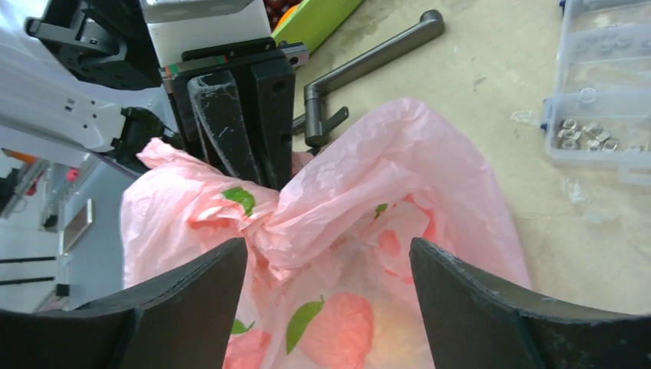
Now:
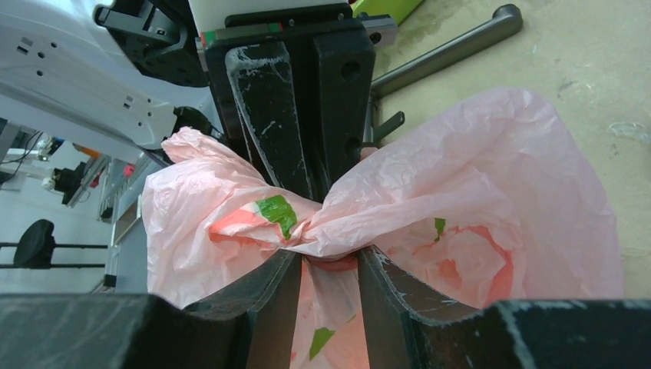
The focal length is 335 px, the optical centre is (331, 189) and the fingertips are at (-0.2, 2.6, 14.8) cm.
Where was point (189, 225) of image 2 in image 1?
[164, 225]
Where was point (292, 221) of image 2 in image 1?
[251, 201]
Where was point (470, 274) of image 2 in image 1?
[406, 235]
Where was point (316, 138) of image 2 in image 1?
[258, 136]
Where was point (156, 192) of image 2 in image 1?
[134, 202]
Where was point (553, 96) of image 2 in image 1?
[470, 90]
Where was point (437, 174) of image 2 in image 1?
[358, 171]
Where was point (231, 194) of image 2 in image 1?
[201, 191]
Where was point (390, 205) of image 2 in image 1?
[329, 202]
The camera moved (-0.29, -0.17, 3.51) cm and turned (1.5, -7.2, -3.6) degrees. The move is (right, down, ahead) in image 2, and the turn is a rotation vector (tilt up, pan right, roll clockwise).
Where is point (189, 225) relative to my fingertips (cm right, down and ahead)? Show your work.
Same point in image 1: (164, 225)
Lens distortion: small
With the camera's turn undone = (164, 225) rotated by (-1.5, 7.2, 3.6) degrees = (211, 223)
Shift in x = 211 - 189 = 22 px
Pixels from centre = 211 - 331 = -120 px
Depth = (focal length * move right - pixels from centre * move ahead) / shift = (335 * (-0.29) - (-120) * 3.51) / 22 = (-97.15 - (-421.2)) / 22 = 324.05 / 22 = 14.7 cm
Right of the camera = (x - centre x) * depth / focal length = (189 - 331) * 14.7 / 335 = -6.2 cm
Down from the camera = (y - centre y) * depth / focal length = (225 - 189) * 14.7 / 335 = 1.6 cm
From the fingertips = (right, down, depth) - fingertips = (-6.2, 1.6, 14.7) - (-0.2, 2.6, 14.8) = (-6.0, -1.0, -0.1) cm
Between the fingers? no
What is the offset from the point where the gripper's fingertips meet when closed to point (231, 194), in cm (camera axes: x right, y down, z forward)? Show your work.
Same point in image 1: (201, 191)
Lens distortion: small, but the parallax is too slight for a reliable depth
Depth: about 14.3 cm
Right of the camera = (x - centre x) * depth / focal length = (231 - 331) * 14.3 / 335 = -4.3 cm
Down from the camera = (y - centre y) * depth / focal length = (194 - 189) * 14.3 / 335 = 0.2 cm
From the fingertips = (right, down, depth) - fingertips = (-4.3, 0.2, 14.3) - (-0.2, 2.6, 14.8) = (-4.1, -2.4, -0.5) cm
Between the fingers? no
